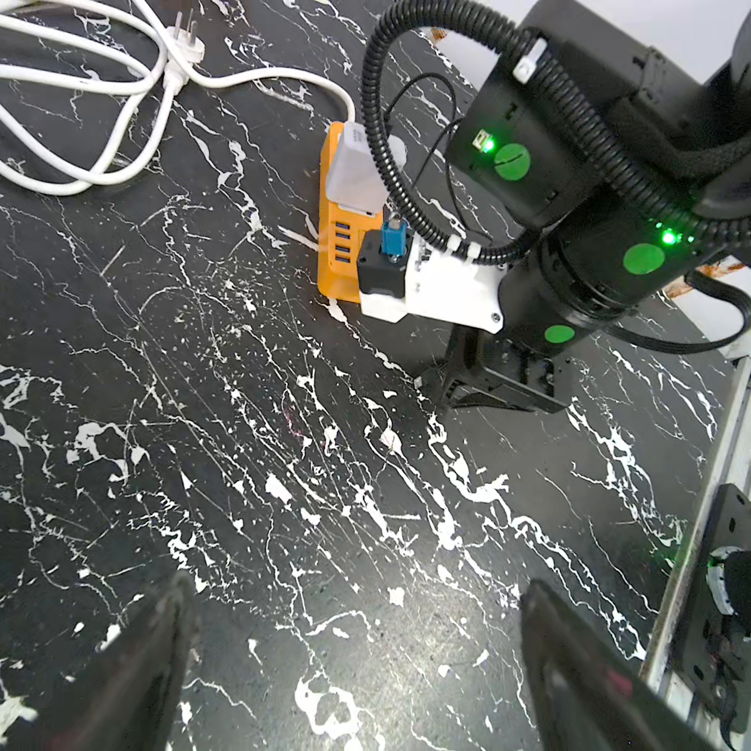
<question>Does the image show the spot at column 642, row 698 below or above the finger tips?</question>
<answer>below</answer>
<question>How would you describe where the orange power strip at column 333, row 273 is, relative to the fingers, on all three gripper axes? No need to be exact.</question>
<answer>left: 1 in / up: 0 in / forward: 10 in</answer>
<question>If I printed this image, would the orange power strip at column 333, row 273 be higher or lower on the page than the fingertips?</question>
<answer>higher</answer>
